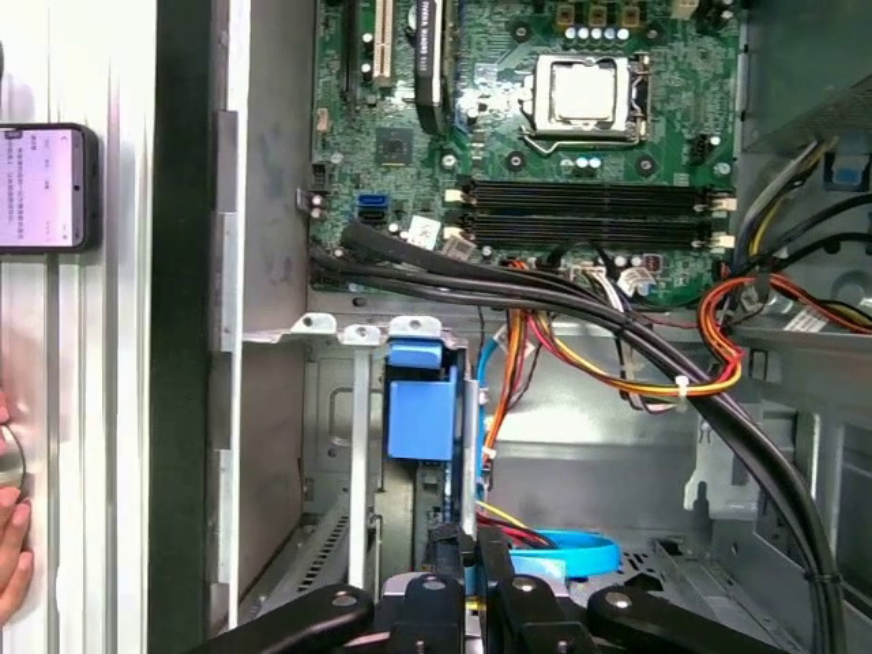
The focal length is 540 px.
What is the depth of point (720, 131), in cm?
31.0
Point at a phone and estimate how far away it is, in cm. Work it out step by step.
Pixel: (49, 162)
Endpoints: (51, 124), (51, 251)
Size in the image = 251 - 124 = 127 px
Real size: about 7.8 cm
Distance = focal length * real size / size in the image = 540 * 7.8 / 127 = 33.2 cm
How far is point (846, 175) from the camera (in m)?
0.316
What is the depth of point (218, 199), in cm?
16.9
